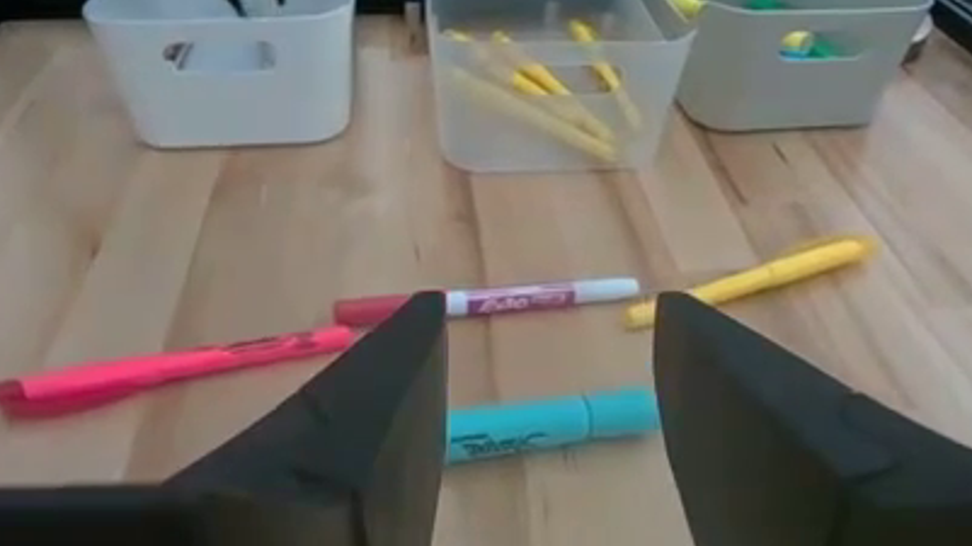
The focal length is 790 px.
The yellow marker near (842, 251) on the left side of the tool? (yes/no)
no
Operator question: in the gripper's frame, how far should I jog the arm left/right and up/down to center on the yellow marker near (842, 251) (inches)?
right 6.3, down 4.0
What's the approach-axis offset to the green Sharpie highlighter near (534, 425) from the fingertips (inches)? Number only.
5.5
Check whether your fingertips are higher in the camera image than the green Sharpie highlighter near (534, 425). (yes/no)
yes
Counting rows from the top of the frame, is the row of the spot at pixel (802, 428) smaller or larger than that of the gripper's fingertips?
larger
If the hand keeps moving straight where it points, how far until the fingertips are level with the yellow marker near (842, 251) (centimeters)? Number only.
24.3
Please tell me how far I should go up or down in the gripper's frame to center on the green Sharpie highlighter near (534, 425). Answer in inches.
down 4.8
